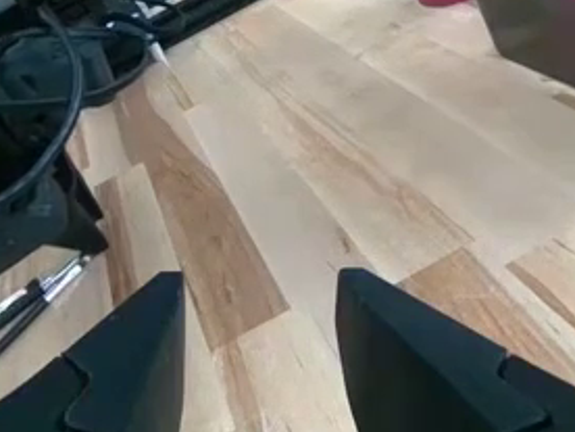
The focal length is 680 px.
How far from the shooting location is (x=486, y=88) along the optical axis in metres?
0.42

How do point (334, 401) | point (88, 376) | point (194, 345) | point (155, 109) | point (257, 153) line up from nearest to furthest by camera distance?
point (88, 376) < point (334, 401) < point (194, 345) < point (257, 153) < point (155, 109)

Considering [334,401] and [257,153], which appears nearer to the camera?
[334,401]

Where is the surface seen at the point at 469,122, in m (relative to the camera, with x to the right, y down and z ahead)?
(0.102, -0.054, 0.395)

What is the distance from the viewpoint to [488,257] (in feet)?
1.02

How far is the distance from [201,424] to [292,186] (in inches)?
6.47

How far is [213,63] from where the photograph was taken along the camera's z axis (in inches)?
24.50

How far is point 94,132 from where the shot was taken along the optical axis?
24.01 inches

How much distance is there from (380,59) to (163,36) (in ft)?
0.99

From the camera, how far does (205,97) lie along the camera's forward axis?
570 millimetres

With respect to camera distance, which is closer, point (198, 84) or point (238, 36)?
point (198, 84)

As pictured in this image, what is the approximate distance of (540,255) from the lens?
300 mm

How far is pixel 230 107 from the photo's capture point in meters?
0.53

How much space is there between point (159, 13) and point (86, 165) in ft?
0.86

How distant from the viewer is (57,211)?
34.3cm

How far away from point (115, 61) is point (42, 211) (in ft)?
1.32

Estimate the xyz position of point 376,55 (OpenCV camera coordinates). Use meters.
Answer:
(0.064, -0.120, 0.508)

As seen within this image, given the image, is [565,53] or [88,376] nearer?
[88,376]

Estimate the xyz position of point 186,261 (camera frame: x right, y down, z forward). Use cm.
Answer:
(-6.0, 2.6, 39.2)

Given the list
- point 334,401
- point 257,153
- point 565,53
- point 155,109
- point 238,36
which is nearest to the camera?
point 334,401

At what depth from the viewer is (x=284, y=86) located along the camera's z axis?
0.53m

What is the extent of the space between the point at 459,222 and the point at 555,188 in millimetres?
45

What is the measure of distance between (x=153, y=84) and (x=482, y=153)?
37.5cm
